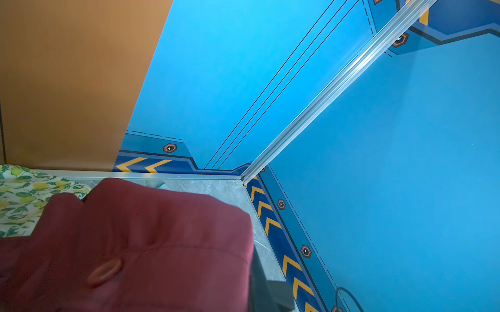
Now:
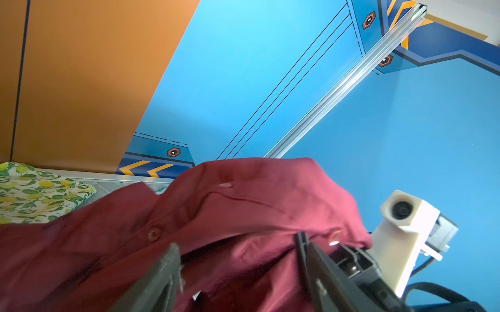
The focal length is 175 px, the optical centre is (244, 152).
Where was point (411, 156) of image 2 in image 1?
[424, 149]
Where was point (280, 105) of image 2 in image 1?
[280, 94]
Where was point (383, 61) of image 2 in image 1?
[397, 40]
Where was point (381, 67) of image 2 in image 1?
[395, 47]
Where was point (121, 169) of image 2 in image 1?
[118, 167]
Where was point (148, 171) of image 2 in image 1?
[146, 168]
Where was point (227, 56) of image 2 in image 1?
[217, 45]
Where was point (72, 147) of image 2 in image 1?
[64, 148]
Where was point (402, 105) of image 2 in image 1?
[417, 91]
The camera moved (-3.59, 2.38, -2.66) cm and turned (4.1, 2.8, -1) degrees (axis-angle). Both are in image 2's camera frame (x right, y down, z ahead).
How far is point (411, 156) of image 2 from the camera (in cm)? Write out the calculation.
In image 1: (424, 149)
Lens distortion: small
Corrected for the turn = (424, 149) rotated by (-4.1, -2.8, 1) degrees = (407, 164)
Shift in y = 164 − 156 = 8 px, too small to triangulate
Depth ≈ 54.7 cm
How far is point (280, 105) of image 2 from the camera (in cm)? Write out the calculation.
In image 1: (280, 94)
Lens distortion: small
Corrected for the turn = (280, 94) rotated by (-4.1, -2.8, 1) degrees = (271, 109)
Shift in x = 271 − 280 = -9 px, too small to triangulate
Depth ≈ 65.8 cm
